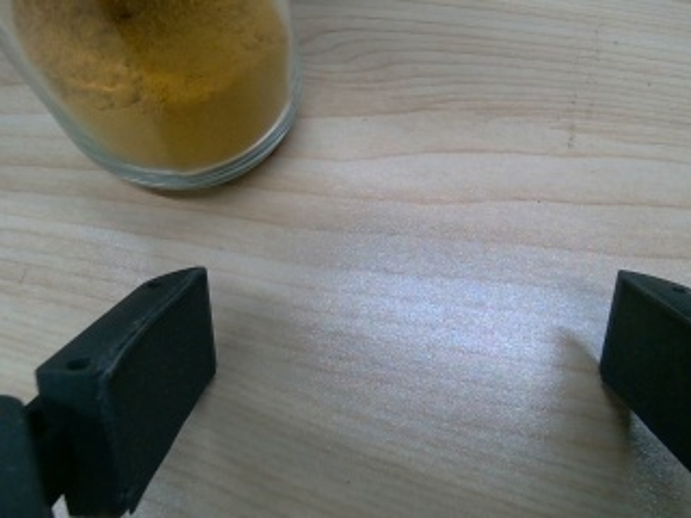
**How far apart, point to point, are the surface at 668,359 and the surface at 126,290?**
~151 mm.

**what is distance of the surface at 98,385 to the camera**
~63 mm.

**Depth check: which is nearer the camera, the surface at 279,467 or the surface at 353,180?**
The surface at 279,467.

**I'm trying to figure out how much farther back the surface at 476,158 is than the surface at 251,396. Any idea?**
~36 mm.

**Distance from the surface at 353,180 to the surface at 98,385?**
~125 mm.

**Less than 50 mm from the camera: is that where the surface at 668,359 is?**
No.

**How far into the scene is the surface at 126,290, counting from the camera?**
~158 mm.

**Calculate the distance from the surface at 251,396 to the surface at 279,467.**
~22 mm.

